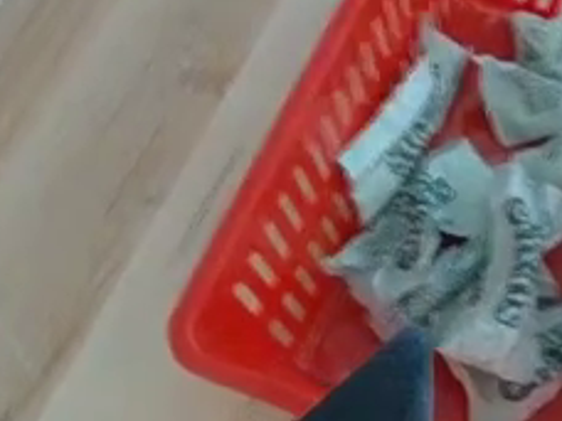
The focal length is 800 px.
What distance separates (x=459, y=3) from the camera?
233mm

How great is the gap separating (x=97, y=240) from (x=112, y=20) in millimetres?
70

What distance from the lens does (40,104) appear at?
24.7 cm

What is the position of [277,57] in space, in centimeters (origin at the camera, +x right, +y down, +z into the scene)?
(0.0, -4.5, 24.3)

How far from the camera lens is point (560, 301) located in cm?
19.7

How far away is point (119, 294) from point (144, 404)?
1.19 inches

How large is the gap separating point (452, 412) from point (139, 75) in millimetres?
133

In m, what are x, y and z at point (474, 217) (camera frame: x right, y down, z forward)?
(0.050, 0.002, 0.202)

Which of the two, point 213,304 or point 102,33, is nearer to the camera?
point 213,304

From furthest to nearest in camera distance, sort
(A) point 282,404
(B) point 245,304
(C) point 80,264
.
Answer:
(C) point 80,264, (B) point 245,304, (A) point 282,404

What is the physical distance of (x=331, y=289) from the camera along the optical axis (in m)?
0.207

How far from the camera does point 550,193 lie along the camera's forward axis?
19.0 cm

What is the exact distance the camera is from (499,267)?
18.1 centimetres

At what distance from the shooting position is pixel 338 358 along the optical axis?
20.1 cm

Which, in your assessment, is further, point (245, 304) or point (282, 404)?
point (245, 304)

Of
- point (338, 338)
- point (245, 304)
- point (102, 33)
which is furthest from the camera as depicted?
point (102, 33)

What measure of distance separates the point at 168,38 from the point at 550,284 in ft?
0.439

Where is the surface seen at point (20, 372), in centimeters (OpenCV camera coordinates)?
(-6.3, 4.1, 21.6)

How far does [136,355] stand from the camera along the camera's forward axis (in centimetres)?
21.3

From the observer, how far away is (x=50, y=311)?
22.2 cm

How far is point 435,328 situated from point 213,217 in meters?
0.072

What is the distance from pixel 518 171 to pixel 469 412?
0.060 meters

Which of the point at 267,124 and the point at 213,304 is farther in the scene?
the point at 267,124
